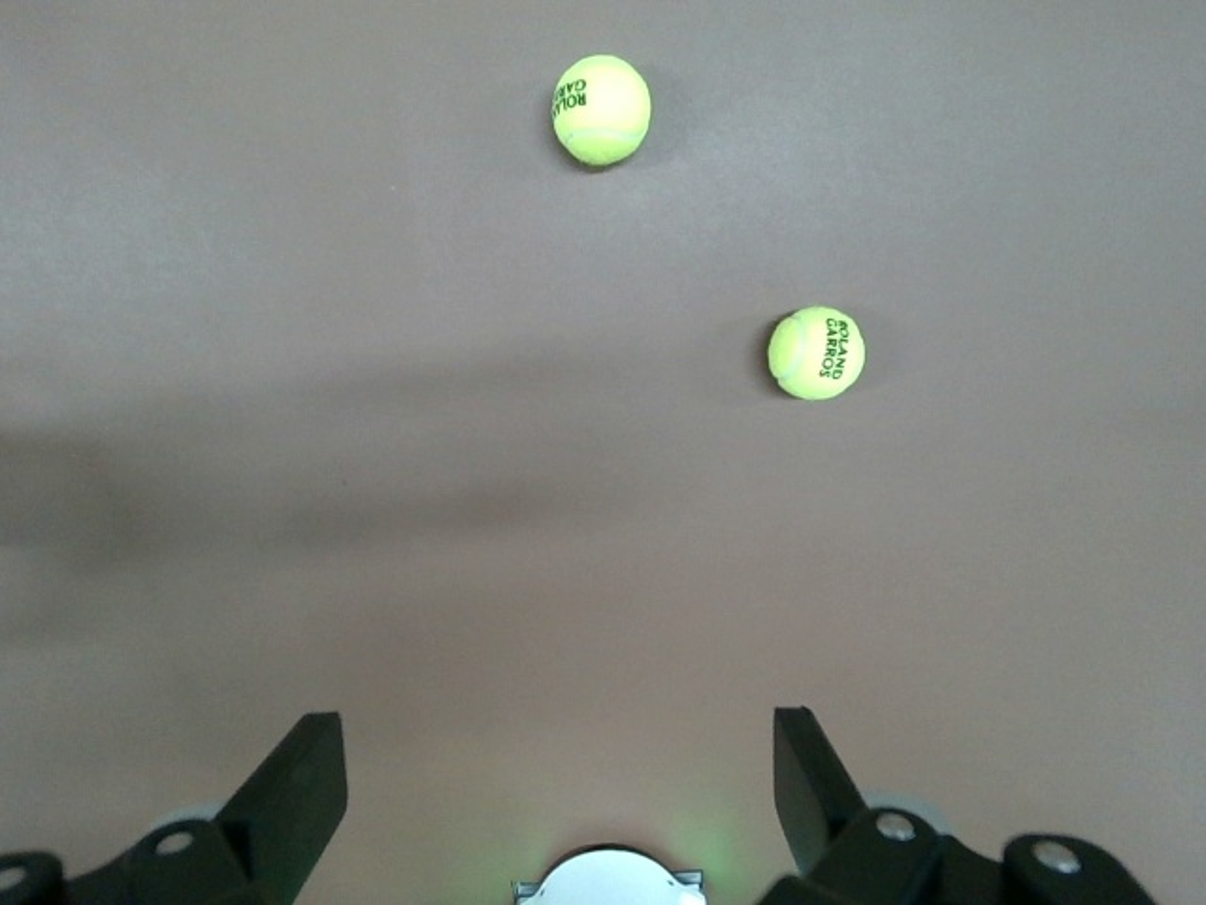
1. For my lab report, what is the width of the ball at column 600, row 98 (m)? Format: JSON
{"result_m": 0.065}
